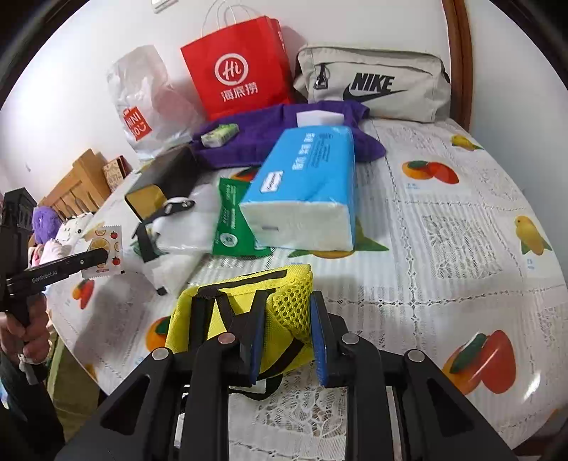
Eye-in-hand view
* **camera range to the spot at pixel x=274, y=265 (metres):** 0.192
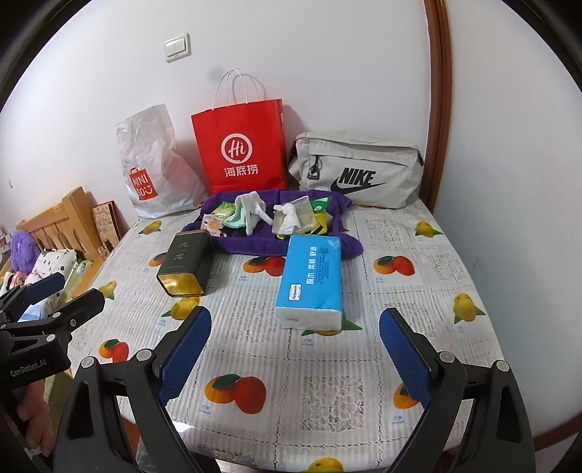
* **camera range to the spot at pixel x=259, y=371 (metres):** 0.266
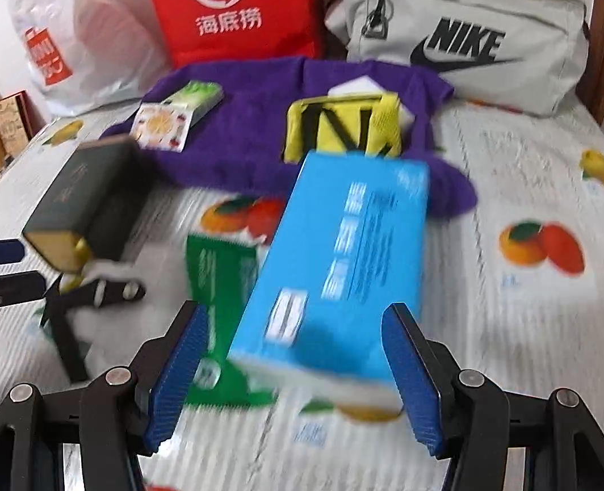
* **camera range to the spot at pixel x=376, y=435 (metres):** 0.175
